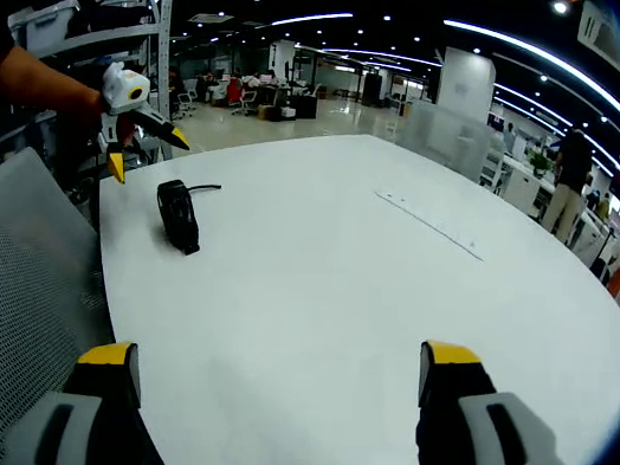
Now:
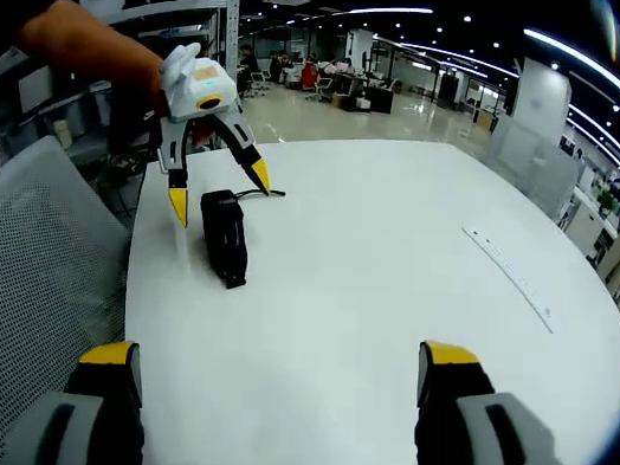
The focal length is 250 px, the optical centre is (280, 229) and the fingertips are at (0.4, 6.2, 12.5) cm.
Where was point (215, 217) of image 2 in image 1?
[171, 199]
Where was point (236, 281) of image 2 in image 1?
[192, 248]
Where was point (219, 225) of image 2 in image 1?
[174, 204]
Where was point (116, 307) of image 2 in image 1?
[96, 303]
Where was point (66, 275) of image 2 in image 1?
[49, 275]
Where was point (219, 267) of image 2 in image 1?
[176, 241]
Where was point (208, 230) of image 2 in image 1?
[166, 210]
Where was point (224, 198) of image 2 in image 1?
[174, 184]
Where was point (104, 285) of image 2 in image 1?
[83, 285]
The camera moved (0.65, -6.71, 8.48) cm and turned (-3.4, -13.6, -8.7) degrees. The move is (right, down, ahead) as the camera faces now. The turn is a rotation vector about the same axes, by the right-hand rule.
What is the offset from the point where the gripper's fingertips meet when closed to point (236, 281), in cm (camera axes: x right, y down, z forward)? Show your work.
Match in image 1: (192, 248)
Lens distortion: small
With the camera's turn undone = (192, 248) rotated by (3.4, 13.6, 8.7) degrees = (254, 224)
Shift in y = 224 - 281 = -57 px
Pixels from centre = 224 - 229 = -5 px
Depth = (focal length * move down - pixels from centre * move ahead) / shift = (250 * (-6.71) - (-5) * 8.48) / (-57) = (-1677.5 - (-42.4)) / (-57) = -1635.1 / (-57) = 28.7 cm
Right of the camera: about -5.2 cm
Down from the camera: about 6.2 cm
Offset = (right, down, depth) - fingertips = (-5.2, 6.2, 28.7) - (0.4, 6.2, 12.5) = (-5.6, 0.0, 16.2) cm
Between the fingers? no
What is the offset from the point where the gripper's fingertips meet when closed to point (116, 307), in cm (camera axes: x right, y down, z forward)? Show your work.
Match in image 1: (96, 303)
Lens distortion: too large to triangulate
Estimated depth: about 25.9 cm
Right of the camera: about -20.9 cm
Down from the camera: about 10.0 cm
Offset = (right, down, depth) - fingertips = (-20.9, 10.0, 25.9) - (0.4, 6.2, 12.5) = (-21.3, 3.8, 13.4) cm
Between the fingers? no
